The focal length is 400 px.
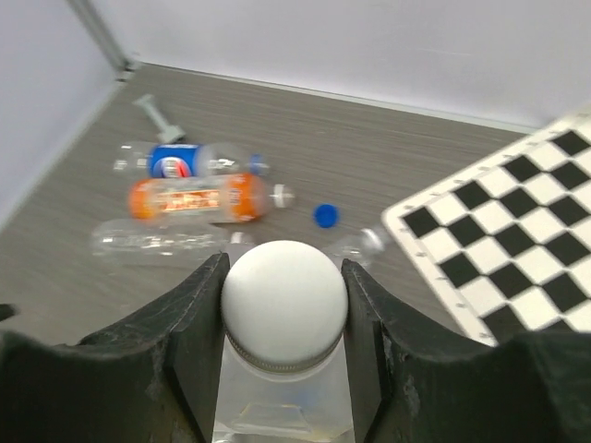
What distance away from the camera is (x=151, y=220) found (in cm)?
52.2

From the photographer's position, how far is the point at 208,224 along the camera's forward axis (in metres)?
0.508

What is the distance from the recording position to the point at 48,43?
0.695 m

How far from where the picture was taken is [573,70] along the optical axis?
46.6 cm

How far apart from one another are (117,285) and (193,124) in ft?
0.954

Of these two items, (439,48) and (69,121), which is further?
(69,121)

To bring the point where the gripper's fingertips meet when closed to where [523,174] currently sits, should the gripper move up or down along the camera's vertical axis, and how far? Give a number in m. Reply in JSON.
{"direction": "up", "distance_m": 0.076}

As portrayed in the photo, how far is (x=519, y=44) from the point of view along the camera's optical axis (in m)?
0.468

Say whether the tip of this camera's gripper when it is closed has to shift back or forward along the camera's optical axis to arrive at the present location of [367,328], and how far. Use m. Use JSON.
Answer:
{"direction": "back", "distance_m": 0.056}

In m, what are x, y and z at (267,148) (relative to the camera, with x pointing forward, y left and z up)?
(0.607, 0.043, 0.111)

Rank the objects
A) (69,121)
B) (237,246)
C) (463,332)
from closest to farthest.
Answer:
(463,332) → (237,246) → (69,121)

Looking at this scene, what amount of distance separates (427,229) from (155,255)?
0.341 metres

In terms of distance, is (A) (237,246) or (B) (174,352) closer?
(B) (174,352)

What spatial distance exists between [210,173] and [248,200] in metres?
0.082

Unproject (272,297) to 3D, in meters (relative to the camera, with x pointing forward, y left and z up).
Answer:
(0.121, 0.007, -0.023)

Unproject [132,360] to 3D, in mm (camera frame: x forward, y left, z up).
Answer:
(60, 25, -21)

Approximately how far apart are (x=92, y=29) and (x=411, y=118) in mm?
616

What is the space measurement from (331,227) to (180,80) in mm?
433

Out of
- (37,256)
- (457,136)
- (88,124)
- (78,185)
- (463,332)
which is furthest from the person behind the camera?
(88,124)

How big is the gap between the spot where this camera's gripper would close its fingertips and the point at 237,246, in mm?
342

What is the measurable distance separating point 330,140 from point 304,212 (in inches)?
4.96

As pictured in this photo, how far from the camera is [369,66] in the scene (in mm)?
584

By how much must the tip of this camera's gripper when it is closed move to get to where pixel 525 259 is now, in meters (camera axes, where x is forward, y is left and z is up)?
(0.295, -0.261, -0.025)

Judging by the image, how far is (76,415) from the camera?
1.96 inches

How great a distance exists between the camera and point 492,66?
0.506 m

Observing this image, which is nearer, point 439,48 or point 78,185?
point 439,48

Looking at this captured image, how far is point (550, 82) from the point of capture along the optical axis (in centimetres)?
48.9
